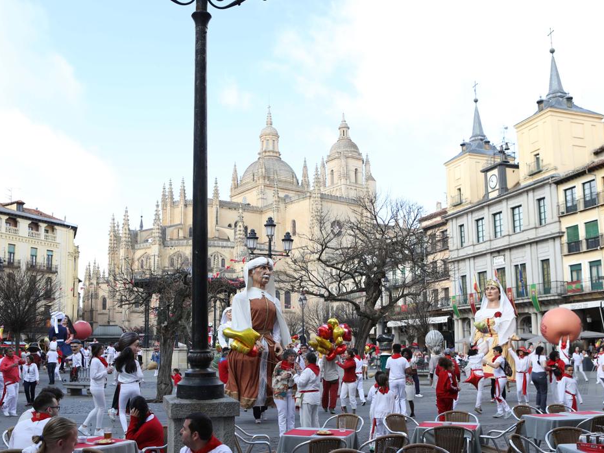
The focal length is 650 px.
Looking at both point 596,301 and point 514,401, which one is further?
point 596,301

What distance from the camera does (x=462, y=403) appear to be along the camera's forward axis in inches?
661

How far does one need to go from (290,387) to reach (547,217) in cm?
3141

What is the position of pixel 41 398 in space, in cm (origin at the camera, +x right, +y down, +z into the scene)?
(-240, 158, 596)

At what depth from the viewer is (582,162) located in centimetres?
3754

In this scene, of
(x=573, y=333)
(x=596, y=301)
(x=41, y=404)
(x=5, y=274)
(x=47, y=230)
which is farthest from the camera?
(x=47, y=230)

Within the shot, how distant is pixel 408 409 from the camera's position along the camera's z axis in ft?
46.4

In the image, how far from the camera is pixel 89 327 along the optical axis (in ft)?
97.5

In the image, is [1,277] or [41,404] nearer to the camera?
[41,404]

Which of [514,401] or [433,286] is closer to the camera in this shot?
[514,401]

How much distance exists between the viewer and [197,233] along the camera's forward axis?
6396mm

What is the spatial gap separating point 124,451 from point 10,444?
103cm

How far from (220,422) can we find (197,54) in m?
3.72

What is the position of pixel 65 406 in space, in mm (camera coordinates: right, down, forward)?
(-5903, 4501, 16188)

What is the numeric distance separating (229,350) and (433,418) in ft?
16.3

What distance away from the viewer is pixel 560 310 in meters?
15.0

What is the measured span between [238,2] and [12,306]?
3192 centimetres

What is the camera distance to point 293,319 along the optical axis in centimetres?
6725

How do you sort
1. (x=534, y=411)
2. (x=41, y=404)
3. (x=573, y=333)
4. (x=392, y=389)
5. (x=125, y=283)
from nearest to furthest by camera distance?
(x=41, y=404) < (x=534, y=411) < (x=392, y=389) < (x=573, y=333) < (x=125, y=283)

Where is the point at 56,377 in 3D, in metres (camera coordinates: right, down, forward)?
(-11.26, 6.91, 29.64)

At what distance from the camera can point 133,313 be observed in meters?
76.7

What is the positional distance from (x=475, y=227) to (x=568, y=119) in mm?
8824

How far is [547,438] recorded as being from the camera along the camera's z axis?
20.9 ft
